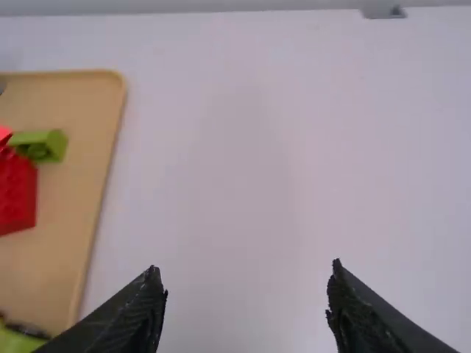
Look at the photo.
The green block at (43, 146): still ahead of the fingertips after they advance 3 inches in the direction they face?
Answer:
yep
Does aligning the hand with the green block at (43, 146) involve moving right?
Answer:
nope
